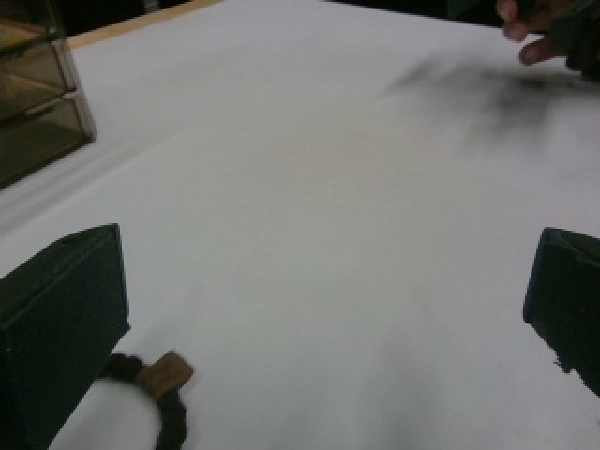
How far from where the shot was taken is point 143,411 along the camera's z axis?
14.0 cm

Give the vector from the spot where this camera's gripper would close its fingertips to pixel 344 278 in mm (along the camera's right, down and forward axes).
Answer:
(14, 19, 80)

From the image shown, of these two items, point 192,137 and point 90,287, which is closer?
point 90,287

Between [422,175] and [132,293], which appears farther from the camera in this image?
[422,175]

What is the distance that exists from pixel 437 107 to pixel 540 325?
287 millimetres

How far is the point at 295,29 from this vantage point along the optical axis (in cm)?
49.2

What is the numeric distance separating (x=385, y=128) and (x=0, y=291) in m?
0.286

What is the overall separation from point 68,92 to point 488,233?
0.866ft

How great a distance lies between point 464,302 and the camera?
0.186m

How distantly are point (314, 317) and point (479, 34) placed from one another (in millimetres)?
477

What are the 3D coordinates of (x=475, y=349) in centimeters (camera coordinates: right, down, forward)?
(7.1, 5.1, 16.7)

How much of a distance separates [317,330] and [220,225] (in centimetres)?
8.1

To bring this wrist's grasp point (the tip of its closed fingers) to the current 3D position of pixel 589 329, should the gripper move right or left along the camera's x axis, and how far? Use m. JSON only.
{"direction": "right", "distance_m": 0.047}

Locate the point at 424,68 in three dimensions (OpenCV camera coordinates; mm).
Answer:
(125, -157, 410)

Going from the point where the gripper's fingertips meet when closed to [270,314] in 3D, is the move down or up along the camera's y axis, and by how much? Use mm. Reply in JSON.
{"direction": "down", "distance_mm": 32}

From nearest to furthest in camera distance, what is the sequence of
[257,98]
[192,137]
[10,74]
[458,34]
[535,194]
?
[10,74], [535,194], [192,137], [257,98], [458,34]

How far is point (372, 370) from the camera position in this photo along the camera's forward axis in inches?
6.19

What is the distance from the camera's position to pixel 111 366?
15.1 centimetres

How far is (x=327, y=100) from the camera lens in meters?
0.344

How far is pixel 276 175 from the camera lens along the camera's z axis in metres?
0.256

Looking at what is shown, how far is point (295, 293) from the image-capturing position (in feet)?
0.603

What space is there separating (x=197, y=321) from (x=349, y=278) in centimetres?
7.2

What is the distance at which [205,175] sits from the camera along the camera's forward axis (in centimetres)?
25.2

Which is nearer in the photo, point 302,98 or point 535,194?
point 535,194

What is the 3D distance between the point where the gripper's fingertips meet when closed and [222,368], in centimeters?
7.3

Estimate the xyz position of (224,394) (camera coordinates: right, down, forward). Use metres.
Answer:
(-0.028, 0.062, 0.146)

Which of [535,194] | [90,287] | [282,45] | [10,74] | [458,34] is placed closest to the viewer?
[90,287]
